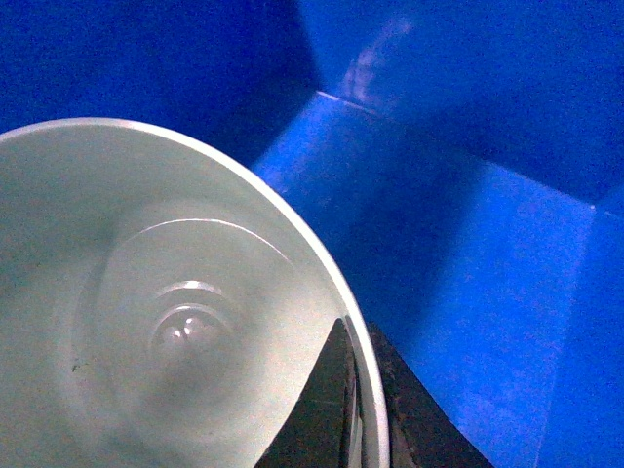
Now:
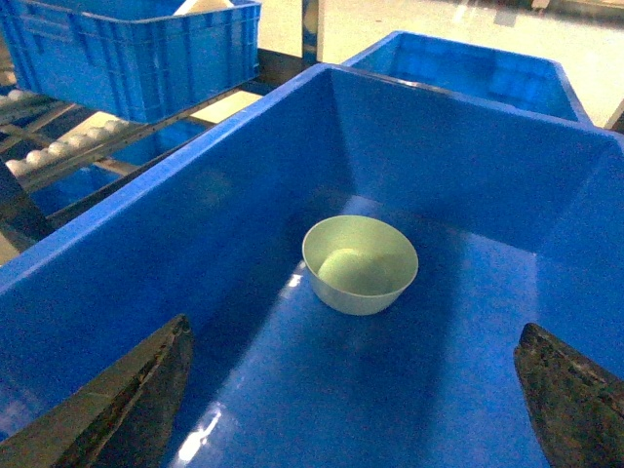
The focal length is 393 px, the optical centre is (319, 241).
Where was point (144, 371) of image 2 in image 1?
on the gripper
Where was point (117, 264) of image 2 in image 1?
out of view
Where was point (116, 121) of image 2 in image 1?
out of view
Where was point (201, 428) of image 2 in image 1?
out of view
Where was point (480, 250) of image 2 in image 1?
[500, 196]
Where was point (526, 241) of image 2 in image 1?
[585, 186]
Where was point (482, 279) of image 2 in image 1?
[492, 251]
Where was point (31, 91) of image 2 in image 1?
out of view
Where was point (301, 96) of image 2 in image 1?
out of view
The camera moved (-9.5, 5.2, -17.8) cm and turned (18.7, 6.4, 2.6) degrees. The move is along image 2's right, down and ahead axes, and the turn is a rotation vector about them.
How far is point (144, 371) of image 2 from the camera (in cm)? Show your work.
Match in image 1: it moves with the camera, so can't triangulate
Depth by eye ≈ 7.7 cm
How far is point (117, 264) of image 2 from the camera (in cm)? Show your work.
Match in image 1: out of view, so can't triangulate
Depth by eye ≈ 23.5 cm
